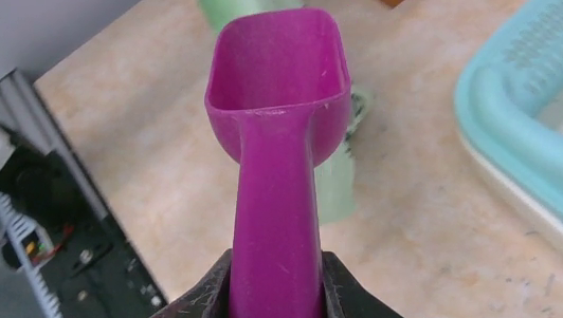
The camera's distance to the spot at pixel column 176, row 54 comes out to 723 millimeters.
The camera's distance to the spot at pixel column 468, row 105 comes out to 442 millimeters.
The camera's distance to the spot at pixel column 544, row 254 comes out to 460 millimeters.
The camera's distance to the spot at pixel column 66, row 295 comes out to 573 millimeters.
